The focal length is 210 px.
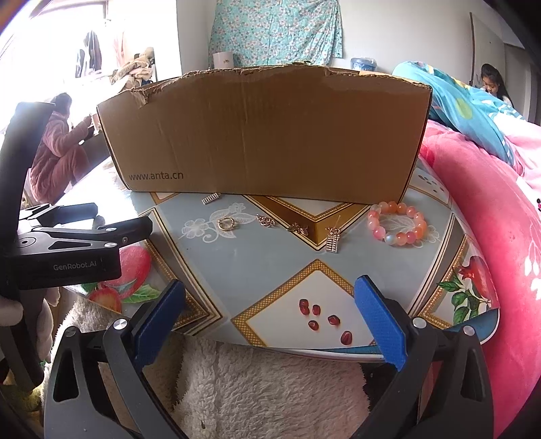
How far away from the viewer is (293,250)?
0.139 meters

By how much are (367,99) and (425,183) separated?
0.471ft

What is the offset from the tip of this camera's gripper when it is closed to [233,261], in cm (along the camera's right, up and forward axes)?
(-2.4, 1.2, 0.4)

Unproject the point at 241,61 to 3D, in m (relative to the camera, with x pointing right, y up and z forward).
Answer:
(-0.267, 1.654, 1.639)

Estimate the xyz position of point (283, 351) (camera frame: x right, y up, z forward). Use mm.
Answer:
(8, -66, 93)

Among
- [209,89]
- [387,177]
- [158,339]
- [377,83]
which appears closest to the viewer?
[158,339]

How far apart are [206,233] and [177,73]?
191.1 cm

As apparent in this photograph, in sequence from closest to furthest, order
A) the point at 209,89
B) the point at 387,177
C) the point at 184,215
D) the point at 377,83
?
1. the point at 377,83
2. the point at 209,89
3. the point at 387,177
4. the point at 184,215

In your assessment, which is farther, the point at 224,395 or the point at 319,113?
the point at 319,113

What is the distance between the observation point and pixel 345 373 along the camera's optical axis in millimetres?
89

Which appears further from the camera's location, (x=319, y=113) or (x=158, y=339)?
(x=319, y=113)

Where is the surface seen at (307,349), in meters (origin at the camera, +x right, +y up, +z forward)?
(0.020, -0.064, 0.091)

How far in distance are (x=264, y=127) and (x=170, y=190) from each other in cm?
11.8

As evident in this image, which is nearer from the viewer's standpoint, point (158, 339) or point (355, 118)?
point (158, 339)

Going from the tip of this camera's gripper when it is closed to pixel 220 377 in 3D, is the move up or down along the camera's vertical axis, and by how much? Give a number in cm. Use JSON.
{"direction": "down", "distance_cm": 4.5}

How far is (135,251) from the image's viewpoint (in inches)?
5.55

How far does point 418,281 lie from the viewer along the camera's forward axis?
0.111 m

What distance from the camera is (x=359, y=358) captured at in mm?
84

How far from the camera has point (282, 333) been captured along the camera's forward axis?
98 mm

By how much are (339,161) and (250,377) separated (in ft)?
0.514

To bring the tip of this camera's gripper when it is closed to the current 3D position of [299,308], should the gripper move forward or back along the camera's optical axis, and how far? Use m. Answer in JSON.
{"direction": "back", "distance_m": 0.021}

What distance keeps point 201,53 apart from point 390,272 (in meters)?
2.303

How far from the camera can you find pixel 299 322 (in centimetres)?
10.1

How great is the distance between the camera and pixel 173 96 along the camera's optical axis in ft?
0.409

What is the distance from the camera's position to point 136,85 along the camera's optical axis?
1355 millimetres

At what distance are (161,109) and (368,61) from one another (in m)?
2.011

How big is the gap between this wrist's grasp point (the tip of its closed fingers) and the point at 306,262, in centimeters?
2.6
